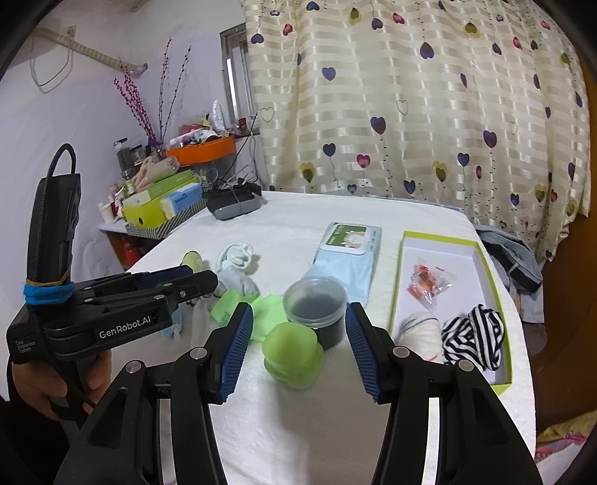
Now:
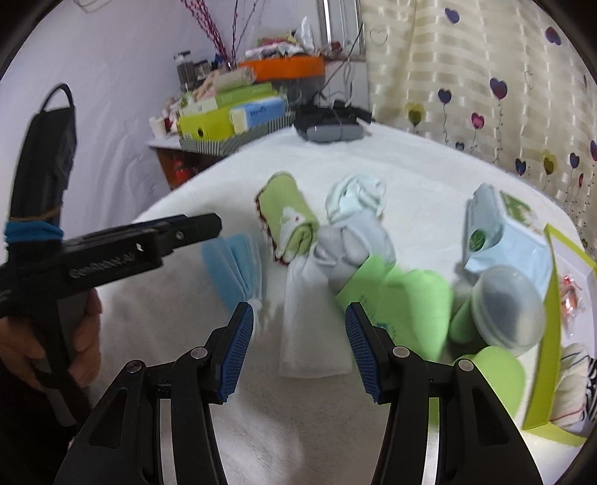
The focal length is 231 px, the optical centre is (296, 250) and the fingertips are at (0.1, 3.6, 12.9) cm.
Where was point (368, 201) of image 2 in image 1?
[237, 260]
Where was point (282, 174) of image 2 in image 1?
[191, 251]
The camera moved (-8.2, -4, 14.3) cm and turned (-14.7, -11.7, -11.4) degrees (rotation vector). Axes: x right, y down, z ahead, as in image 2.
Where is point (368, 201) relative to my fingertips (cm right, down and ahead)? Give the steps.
Same point in image 1: (237, 260)
Lens distortion: too large to triangulate
Depth: about 21.0 cm
Right of the camera: about 6.9 cm
Down from the camera: about -4.7 cm
Offset = (right, down, depth) - fingertips = (6.9, -4.7, 21.0) - (0.1, 3.6, 12.9) = (6.8, -8.3, 8.1) cm
Would closing now pinch that exact spot? no
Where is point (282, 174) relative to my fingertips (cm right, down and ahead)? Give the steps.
Same point in image 1: (191, 251)
Lens distortion: too large to triangulate
Depth: about 25.3 cm
Right of the camera: about -1.6 cm
Down from the camera: about -8.6 cm
Offset = (right, down, depth) - fingertips = (-1.6, -8.6, 25.3) - (0.1, 3.6, 12.9) = (-1.7, -12.2, 12.4) cm
Would closing now pinch that exact spot? no
